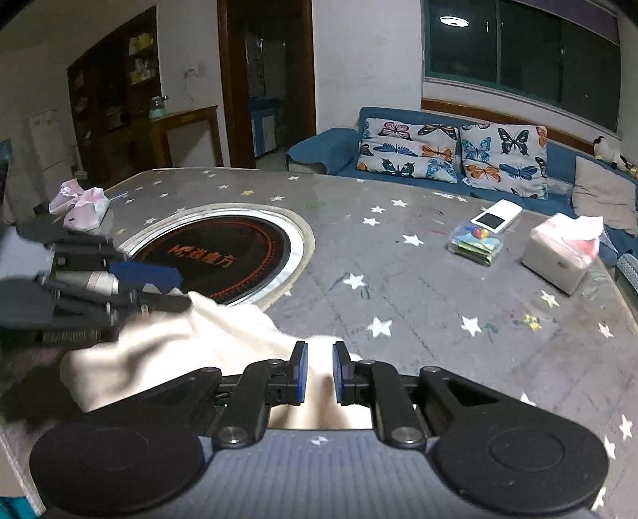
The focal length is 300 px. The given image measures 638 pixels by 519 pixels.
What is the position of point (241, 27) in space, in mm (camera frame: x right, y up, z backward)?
(-691, 2242, -1898)

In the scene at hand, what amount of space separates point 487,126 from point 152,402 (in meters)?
2.01

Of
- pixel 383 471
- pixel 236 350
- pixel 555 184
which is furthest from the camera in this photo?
pixel 555 184

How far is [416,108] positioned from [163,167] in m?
1.89

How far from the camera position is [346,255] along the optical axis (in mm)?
348

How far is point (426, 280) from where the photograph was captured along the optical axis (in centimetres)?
30.6

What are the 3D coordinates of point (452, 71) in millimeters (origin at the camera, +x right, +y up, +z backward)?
(1181, 1801, -1951)

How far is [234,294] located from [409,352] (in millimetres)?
184

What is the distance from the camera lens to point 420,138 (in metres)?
1.62

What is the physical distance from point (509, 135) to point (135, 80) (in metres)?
3.68

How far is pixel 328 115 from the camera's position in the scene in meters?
1.99

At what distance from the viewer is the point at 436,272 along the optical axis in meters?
0.32

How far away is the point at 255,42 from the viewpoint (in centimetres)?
291.5

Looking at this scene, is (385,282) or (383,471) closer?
(383,471)

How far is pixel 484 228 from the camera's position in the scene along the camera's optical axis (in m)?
0.37

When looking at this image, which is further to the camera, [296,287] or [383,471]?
[296,287]

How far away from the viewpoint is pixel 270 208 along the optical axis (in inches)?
18.55
